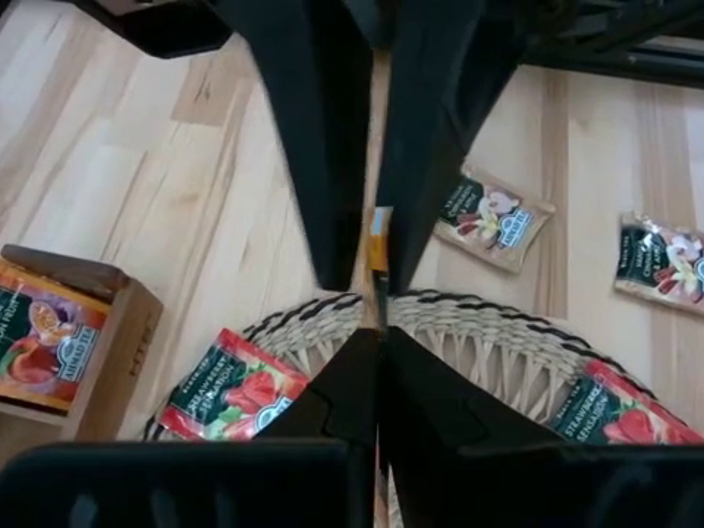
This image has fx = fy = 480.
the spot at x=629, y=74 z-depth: 15.0 inches
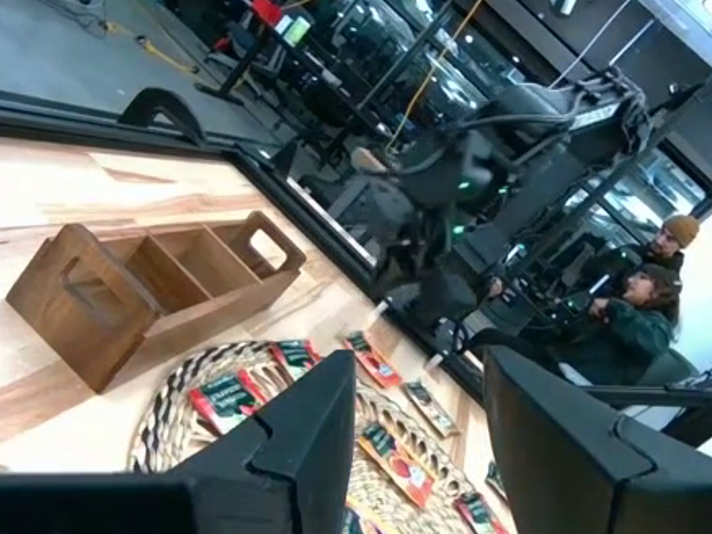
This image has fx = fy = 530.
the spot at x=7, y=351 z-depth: 11.1 inches
